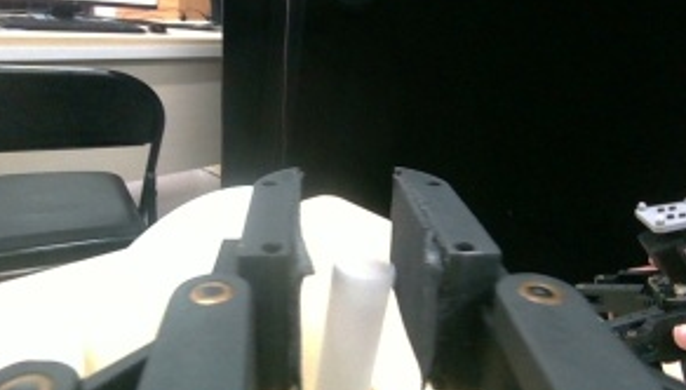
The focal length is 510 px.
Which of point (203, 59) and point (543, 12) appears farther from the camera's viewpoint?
point (203, 59)

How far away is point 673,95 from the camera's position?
1.08 m

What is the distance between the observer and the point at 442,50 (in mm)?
1401

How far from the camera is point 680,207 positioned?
0.38 m

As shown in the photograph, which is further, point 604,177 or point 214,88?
point 214,88

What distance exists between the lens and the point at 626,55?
111.3 cm

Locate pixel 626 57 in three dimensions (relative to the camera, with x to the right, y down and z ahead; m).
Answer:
(0.593, -0.290, 1.115)

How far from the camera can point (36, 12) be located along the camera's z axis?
1617 mm

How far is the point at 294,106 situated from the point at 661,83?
3.283 feet

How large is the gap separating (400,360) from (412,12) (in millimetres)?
1200

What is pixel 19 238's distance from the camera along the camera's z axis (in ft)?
3.12

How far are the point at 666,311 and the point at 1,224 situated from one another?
3.604ft

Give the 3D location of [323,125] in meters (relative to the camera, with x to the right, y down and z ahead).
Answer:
(-0.072, -0.239, 1.754)

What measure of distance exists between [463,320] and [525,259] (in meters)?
1.38

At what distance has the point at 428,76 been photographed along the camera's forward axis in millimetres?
1446

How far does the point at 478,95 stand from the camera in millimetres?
1358

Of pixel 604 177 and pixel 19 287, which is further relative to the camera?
pixel 604 177

